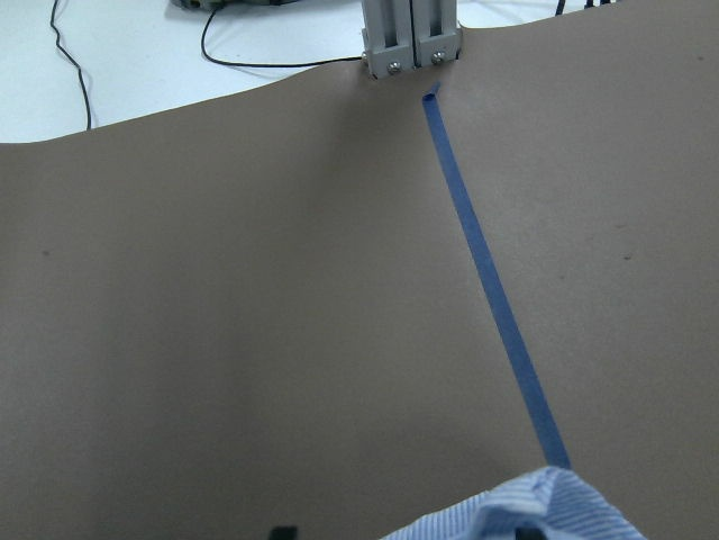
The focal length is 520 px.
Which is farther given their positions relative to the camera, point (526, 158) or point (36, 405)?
point (526, 158)

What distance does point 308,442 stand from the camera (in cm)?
25.8

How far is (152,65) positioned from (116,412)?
486 millimetres

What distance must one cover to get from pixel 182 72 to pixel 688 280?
563mm

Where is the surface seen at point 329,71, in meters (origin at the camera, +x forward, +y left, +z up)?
(0.402, 0.024, 0.152)

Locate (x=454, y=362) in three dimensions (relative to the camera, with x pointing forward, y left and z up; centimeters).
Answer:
(26.8, -4.8, -4.9)

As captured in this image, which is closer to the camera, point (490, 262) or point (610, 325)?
point (610, 325)

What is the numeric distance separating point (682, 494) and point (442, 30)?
309 millimetres

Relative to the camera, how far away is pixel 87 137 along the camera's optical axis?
16.07 inches

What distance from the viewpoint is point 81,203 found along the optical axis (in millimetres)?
371

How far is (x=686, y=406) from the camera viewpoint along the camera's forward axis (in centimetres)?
24.0

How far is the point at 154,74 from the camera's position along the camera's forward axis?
2.023 feet

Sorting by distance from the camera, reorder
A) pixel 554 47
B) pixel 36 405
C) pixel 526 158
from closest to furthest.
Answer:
pixel 36 405, pixel 526 158, pixel 554 47

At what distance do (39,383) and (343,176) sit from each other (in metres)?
0.221

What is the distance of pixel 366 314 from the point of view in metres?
0.291

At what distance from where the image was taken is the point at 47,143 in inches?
16.15

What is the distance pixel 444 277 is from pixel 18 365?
0.843 ft

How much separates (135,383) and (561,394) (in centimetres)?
22.7

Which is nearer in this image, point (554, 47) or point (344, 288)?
point (344, 288)

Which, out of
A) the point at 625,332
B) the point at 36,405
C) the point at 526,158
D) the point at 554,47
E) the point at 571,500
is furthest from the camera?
the point at 554,47

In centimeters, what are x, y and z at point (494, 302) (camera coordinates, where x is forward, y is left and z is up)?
(28.2, -7.3, -1.8)

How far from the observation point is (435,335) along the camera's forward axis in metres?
0.277

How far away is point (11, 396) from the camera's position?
29.8 centimetres
